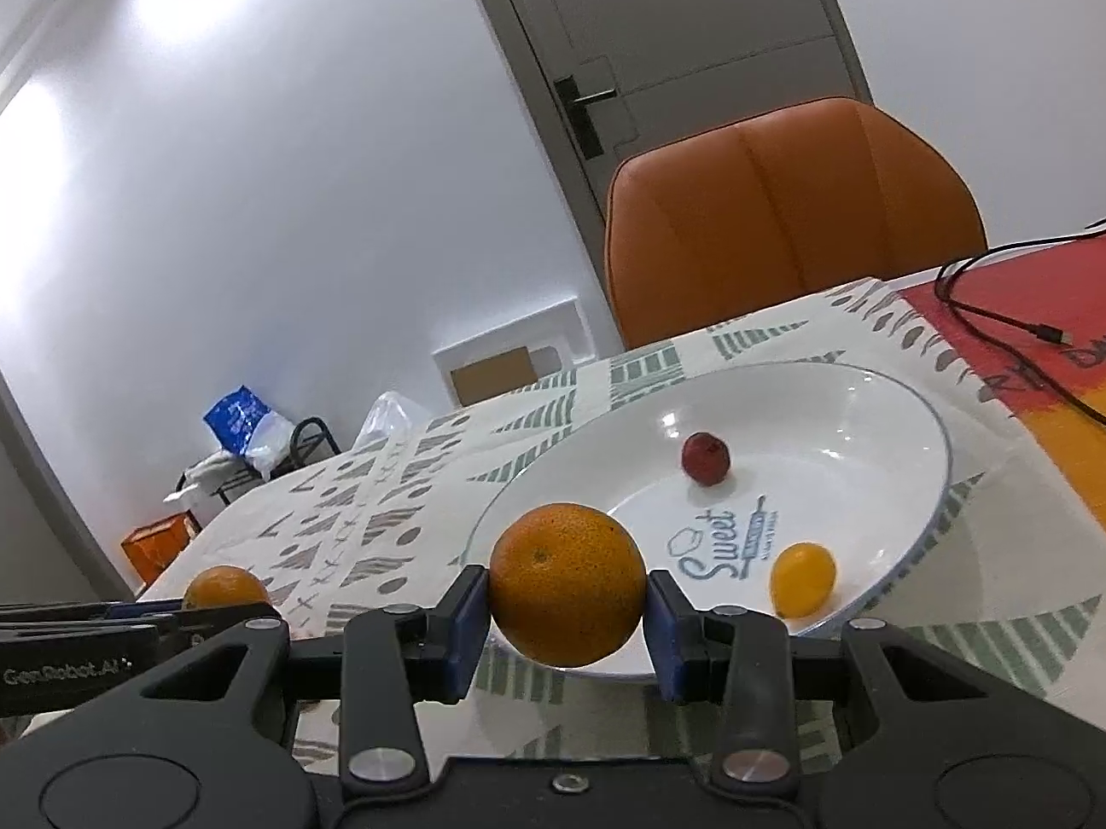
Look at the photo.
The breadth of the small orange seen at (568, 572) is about three centimetres.
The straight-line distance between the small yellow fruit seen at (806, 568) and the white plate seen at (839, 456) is nine centimetres.
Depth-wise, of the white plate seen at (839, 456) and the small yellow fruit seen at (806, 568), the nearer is the small yellow fruit.
